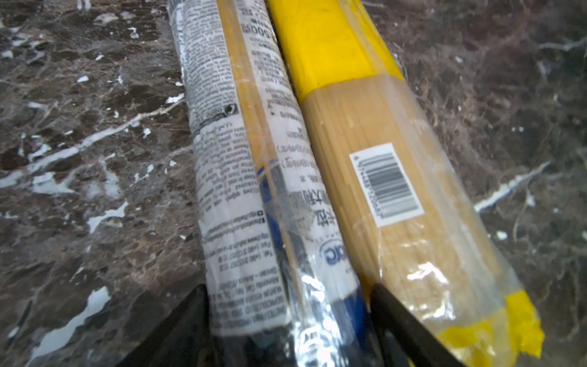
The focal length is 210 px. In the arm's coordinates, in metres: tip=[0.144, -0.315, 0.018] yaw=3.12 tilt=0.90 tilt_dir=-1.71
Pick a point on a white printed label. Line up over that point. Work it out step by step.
White printed label: pixel (241, 142)
Spot straight below the gripper: (286, 296)
Error right in the picture ≈ -0.024 m
Error up in the picture ≈ 0.060 m
Picture right, in the arm's axes = (cos(yaw), sin(yaw)) = (cos(3.12), sin(3.12)) = (-1.000, 0.022)
Picture up, in the arm's axes = (-sin(yaw), cos(yaw)) = (-0.022, -1.000)
Move = error right × picture right + error up × picture up = -0.024 × (-1.000, 0.022) + 0.060 × (-0.022, -1.000) = (0.023, -0.061) m
Goal = tip + move = (0.144, -0.315) + (0.023, -0.061) = (0.167, -0.376) m
Distance to move = √(0.023² + (-0.061)²) = 0.065 m
Lined up before the move (within 0.02 m)? 0.065 ≥ 0.02, so no
